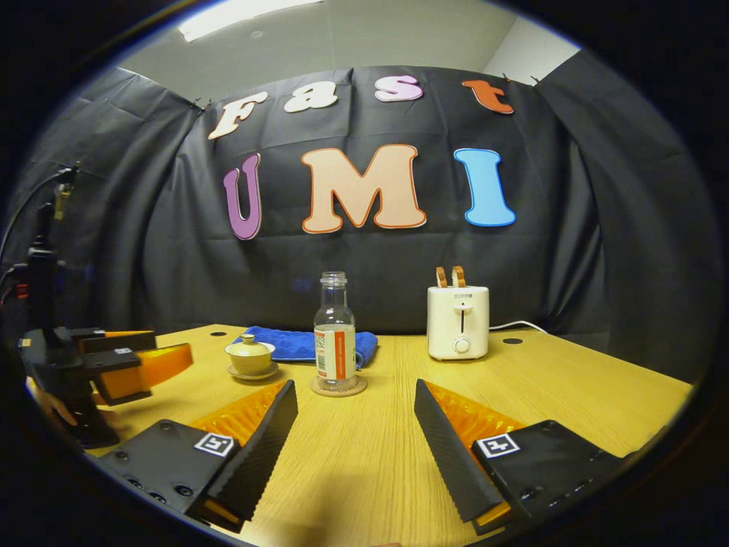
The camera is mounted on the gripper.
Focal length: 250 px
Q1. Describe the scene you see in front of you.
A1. A light wooden table holds a lidded cup on a saucer, a glass bottle with a label, a folded blue cloth and a white toaster. Behind it hangs a black curtain with colourful letters spelling 'Fast UMI'. Black and orange gripper fingers reach in from the bottom, and another similar gripper is visible on the left.

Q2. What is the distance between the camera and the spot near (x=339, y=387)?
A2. 36 cm

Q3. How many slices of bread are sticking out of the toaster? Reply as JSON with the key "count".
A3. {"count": 2}

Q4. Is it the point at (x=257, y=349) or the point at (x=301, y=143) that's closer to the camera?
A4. The point at (x=257, y=349)

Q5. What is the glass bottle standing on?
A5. The glass bottle is standing on a round, flat coaster on the table.

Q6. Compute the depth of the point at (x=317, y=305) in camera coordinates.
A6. 78 cm

